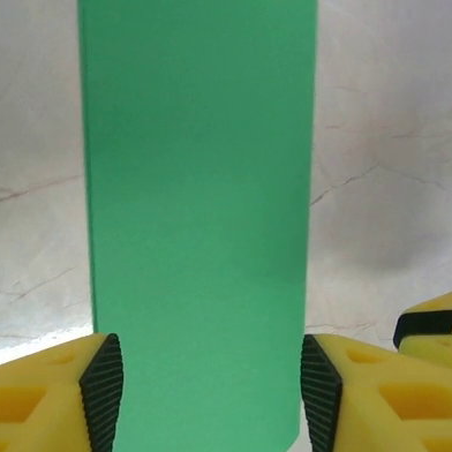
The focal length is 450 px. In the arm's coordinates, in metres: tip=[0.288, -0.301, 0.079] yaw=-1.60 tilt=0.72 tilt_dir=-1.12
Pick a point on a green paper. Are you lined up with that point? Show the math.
Green paper: pixel (198, 60)
Where the gripper would land if it went straight down: (89, 277)
Error right in the picture: about 0.040 m
Error up in the picture: about 0.068 m
Picture right, in the arm's axes = (cos(yaw), sin(yaw)) = (cos(-1.60), sin(-1.60)) = (-0.029, -1.000)
Picture up, in the arm's axes = (-sin(yaw), cos(yaw)) = (1.000, -0.029)
Move = error right * picture right + error up * picture up = 0.040 * (-0.029, -1.000) + 0.068 * (1.000, -0.029) = (0.067, -0.042) m
Target = tip + move = (0.288, -0.301) + (0.067, -0.042) = (0.355, -0.343) m
Distance to move = sqrt(0.067^2 + (-0.042)^2) = 0.079 m
Lined up (within 0.02 m)? 0.079 >= 0.02, so no
